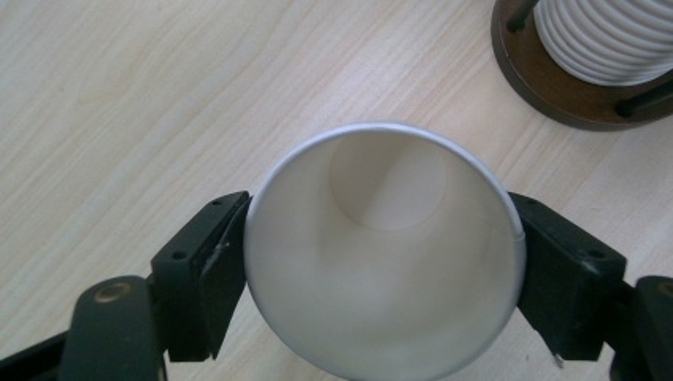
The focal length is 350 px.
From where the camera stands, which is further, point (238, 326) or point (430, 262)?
point (238, 326)

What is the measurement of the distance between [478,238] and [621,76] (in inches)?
4.96

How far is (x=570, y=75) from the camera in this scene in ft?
0.540

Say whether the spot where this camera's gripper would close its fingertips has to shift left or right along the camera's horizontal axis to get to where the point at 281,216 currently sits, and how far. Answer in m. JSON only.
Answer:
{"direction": "left", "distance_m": 0.025}

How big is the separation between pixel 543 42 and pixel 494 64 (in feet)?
0.076

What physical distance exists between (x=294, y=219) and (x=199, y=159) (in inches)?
4.14

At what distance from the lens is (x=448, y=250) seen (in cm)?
10.1

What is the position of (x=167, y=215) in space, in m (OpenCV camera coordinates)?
(-0.088, 0.013, 0.179)

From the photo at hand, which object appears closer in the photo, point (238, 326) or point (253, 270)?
point (253, 270)

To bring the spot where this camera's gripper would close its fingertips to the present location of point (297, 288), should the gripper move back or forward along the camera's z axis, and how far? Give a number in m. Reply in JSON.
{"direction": "back", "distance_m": 0.020}

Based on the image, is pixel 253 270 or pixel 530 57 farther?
pixel 530 57

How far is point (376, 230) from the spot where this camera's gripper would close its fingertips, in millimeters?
15

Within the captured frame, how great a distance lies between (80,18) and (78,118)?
5.9cm

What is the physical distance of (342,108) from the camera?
0.180 m

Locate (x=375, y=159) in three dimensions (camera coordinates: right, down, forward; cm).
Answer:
(1.3, -1.1, 11.9)

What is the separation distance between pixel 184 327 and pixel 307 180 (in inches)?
1.99

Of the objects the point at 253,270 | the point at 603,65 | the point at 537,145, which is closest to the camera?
the point at 253,270

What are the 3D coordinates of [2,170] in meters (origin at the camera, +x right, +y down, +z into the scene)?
(-0.183, -0.011, 0.187)

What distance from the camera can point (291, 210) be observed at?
98 millimetres

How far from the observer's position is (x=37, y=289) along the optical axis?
0.178 metres

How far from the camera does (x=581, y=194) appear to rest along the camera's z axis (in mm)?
168

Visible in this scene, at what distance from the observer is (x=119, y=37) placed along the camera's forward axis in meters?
0.193

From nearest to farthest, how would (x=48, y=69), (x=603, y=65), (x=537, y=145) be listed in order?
1. (x=603, y=65)
2. (x=537, y=145)
3. (x=48, y=69)

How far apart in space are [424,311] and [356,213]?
4.6 centimetres

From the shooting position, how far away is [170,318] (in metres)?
0.066

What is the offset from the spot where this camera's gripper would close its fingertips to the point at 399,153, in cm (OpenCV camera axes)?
(1.1, -2.0, 0.2)

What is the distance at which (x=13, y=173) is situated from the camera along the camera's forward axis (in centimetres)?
18.6
